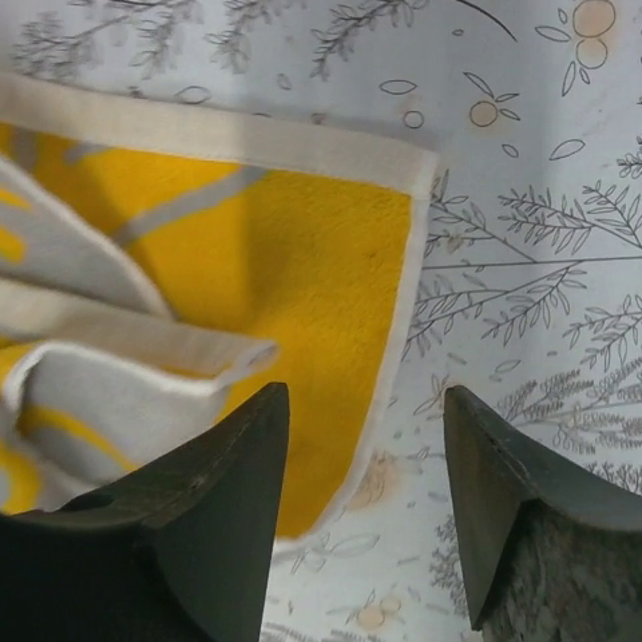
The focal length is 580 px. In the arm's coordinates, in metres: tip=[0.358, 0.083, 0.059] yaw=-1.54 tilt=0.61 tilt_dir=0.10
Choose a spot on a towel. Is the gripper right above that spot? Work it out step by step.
Towel: at (179, 220)
Going straight down, the gripper lands at: (374, 334)
Offset right in the picture ~ -0.067 m
Offset up in the picture ~ 0.039 m
Picture right, in the arm's axes = (cos(yaw), sin(yaw)) = (cos(-1.54), sin(-1.54)) = (0.031, -1.000)
Picture up, in the arm's axes = (-sin(yaw), cos(yaw)) = (1.000, 0.031)
Move = offset right * picture right + offset up * picture up = -0.067 * (0.031, -1.000) + 0.039 * (1.000, 0.031) = (0.037, 0.068) m
Target = tip + move = (0.358, 0.083) + (0.037, 0.068) = (0.395, 0.151) m
Length of the move = sqrt(0.037**2 + 0.068**2) = 0.077 m
Lined up (within 0.02 m)? 0.077 >= 0.02, so no
